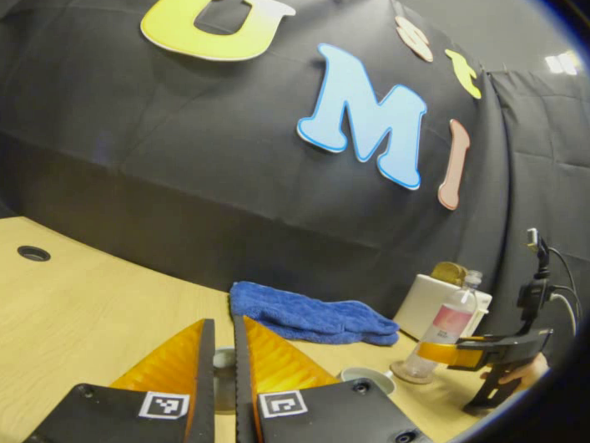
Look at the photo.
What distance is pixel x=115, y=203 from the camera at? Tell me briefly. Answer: Along the camera's viewing axis, pixel x=115, y=203 is 425 mm out.
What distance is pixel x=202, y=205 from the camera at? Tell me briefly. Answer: Along the camera's viewing axis, pixel x=202, y=205 is 489 mm out.
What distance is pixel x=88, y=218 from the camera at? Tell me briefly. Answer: Along the camera's viewing axis, pixel x=88, y=218 is 411 mm out.
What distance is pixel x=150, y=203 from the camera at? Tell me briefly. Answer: Along the camera's viewing axis, pixel x=150, y=203 is 451 mm out.
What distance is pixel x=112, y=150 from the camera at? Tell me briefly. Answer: Along the camera's viewing axis, pixel x=112, y=150 is 402 mm out.
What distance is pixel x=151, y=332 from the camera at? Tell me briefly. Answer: Along the camera's viewing axis, pixel x=151, y=332 is 262 mm out.
